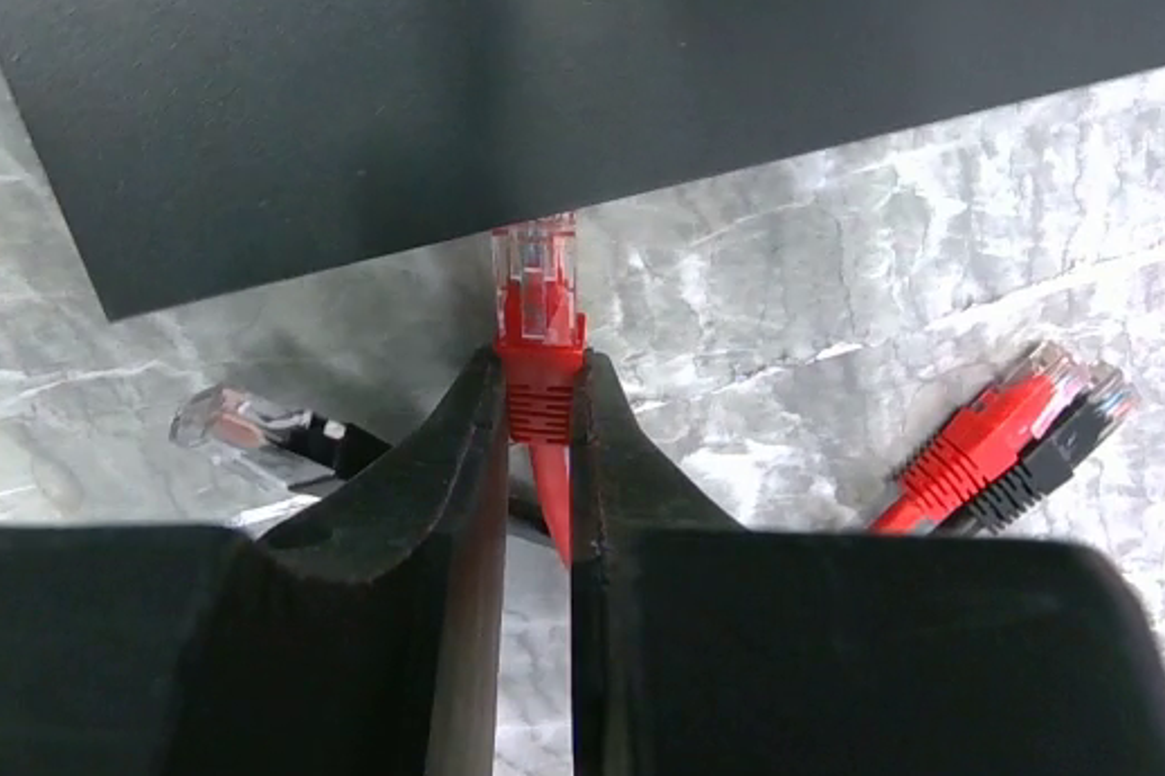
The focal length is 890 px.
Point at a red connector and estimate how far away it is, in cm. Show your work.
Position in the image: (977, 446)
Opposite edges: (950, 421), (1002, 474)
Apparent span = sqrt((1002 - 950)^2 + (474 - 421)^2) = 74 px
True span ≈ 1.4 cm
Distance = focal length * true span / apparent span = 890 * 1.4 / 74 = 16.8 cm
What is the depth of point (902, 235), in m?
0.163
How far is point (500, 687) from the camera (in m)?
0.084
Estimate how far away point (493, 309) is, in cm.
14.8
